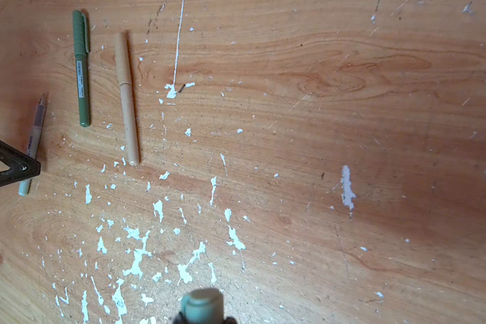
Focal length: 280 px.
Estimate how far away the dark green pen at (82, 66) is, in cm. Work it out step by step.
True size: about 13.6 cm
Opposite edges: (79, 11), (87, 126)
Size in pixels = sqrt((87 - 79)^2 + (126 - 11)^2) = 115 px
Depth = focal length * true size / size in pixels = 280 * 13.6 / 115 = 33.1 cm
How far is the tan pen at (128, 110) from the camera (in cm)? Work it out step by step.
True size: about 13.8 cm
Opposite edges: (119, 32), (135, 165)
Size in pixels = sqrt((135 - 119)^2 + (165 - 32)^2) = 134 px
Depth = focal length * true size / size in pixels = 280 * 13.8 / 134 = 28.8 cm
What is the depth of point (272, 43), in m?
0.233
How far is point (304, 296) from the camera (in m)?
0.199
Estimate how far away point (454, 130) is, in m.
0.172
